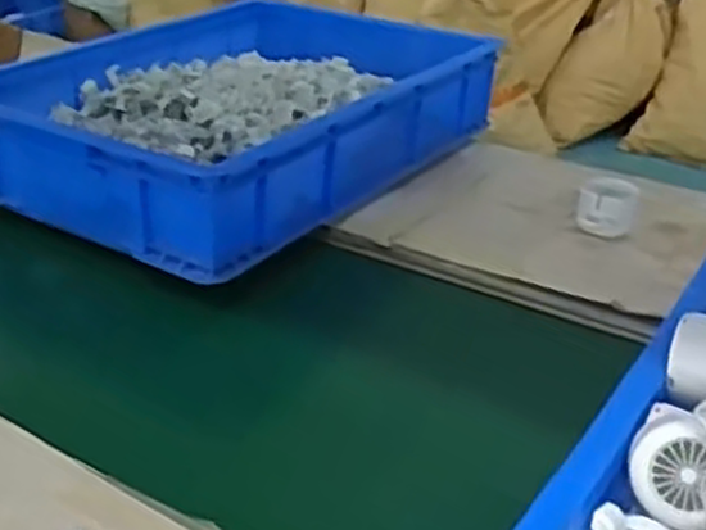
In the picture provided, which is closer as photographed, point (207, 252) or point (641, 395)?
point (641, 395)

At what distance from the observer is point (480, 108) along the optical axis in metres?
1.285

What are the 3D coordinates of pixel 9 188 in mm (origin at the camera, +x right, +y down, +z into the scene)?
(-361, -81, 1032)

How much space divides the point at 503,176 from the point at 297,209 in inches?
11.41

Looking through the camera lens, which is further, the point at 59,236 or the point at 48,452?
the point at 59,236

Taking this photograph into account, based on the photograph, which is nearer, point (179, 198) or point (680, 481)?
point (680, 481)

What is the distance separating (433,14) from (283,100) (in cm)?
187.7

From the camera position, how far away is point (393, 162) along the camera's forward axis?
3.732 ft

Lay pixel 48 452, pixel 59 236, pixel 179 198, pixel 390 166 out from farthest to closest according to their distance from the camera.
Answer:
1. pixel 390 166
2. pixel 59 236
3. pixel 179 198
4. pixel 48 452

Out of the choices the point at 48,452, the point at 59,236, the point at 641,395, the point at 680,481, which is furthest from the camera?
the point at 59,236

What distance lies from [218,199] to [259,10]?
669mm

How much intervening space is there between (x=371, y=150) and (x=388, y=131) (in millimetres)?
37

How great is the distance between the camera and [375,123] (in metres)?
1.079

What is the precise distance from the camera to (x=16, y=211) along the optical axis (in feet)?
3.361

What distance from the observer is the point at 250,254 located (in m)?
0.947

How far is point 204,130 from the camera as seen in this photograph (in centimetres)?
109.0

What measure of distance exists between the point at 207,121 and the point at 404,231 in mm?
257

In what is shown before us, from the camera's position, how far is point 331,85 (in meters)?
1.138

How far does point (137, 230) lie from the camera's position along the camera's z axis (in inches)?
36.36

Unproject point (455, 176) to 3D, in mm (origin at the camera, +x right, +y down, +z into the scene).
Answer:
(118, -104, 1171)

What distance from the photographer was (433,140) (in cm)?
120.6

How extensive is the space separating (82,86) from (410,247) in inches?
17.75

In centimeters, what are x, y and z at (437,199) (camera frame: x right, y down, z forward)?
(9.3, -7.3, 112.0)
